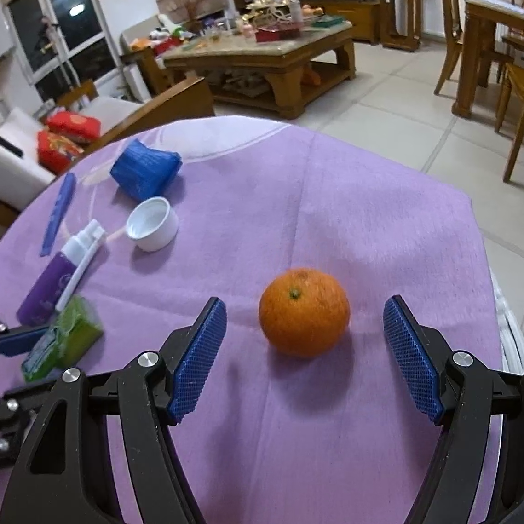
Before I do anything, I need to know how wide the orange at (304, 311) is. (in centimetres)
3.8 centimetres
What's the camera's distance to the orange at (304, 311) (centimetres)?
10.7 centimetres
